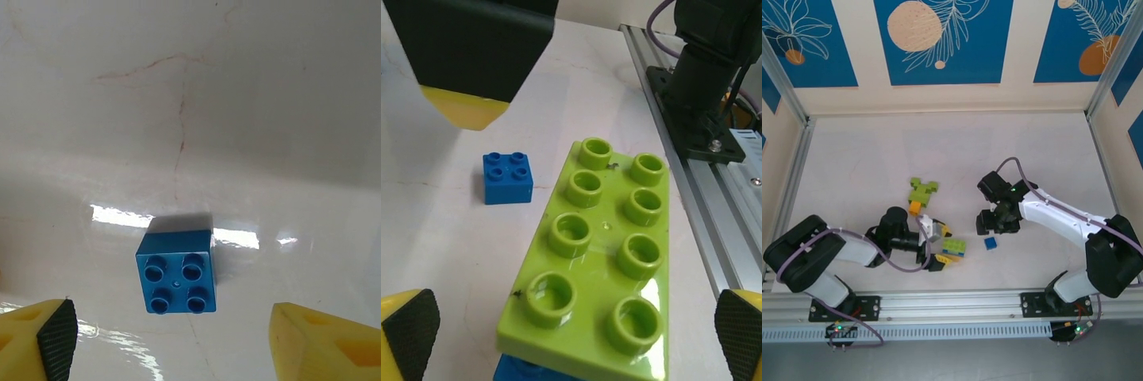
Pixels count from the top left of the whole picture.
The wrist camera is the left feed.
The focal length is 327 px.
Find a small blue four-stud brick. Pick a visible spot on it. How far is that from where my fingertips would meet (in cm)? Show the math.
Where the fingertips would meet: pixel (172, 316), depth ≈ 9.4 cm
Small blue four-stud brick: pixel (178, 278), depth ≈ 13.9 cm
Ahead = object depth - fingertip depth = 13.9 - 9.4 = 4.5 cm
Right of the fingertips ≈ 0.3 cm
Down from the fingertips ≈ 0.0 cm
Straight-line distance = √(ahead² + right² + down²) = √(4.5² + 0.3² + 0.0²) = 4.5 cm
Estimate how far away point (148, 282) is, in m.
0.141
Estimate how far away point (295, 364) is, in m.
0.076
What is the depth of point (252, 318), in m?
0.163
